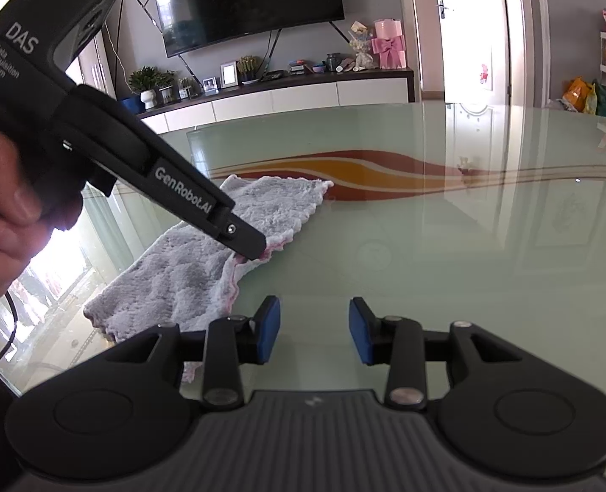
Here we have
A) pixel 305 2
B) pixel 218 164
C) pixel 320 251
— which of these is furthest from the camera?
pixel 305 2

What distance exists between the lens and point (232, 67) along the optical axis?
180.0cm

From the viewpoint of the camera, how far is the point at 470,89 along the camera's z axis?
2.07m

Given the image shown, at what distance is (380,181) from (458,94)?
8.644ft

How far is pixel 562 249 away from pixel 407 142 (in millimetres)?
250

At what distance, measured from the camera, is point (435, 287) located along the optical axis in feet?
0.57

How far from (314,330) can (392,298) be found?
0.05 meters

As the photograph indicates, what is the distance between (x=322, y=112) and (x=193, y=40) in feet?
5.69

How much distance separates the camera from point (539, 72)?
4.415 ft

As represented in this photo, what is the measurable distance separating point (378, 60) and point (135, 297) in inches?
72.33

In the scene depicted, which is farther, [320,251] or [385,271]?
[320,251]

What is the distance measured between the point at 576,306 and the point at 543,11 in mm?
2178

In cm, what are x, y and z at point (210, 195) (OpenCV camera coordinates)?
(-3.7, -2.0, 12.2)

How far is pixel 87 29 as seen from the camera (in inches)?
3.70

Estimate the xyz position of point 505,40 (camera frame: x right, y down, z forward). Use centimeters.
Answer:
(137.1, -139.2, 146.6)

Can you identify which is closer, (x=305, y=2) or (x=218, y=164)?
(x=218, y=164)

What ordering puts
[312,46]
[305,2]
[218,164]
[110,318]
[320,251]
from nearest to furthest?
[110,318]
[320,251]
[218,164]
[305,2]
[312,46]

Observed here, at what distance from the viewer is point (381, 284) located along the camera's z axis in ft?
0.61

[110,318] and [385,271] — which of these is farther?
[385,271]

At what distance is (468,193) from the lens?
0.25 metres

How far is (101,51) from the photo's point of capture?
167.2 centimetres

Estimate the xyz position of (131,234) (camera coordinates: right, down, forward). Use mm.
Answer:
(-180, -10, 295)

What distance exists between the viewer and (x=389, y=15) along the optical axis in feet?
4.64
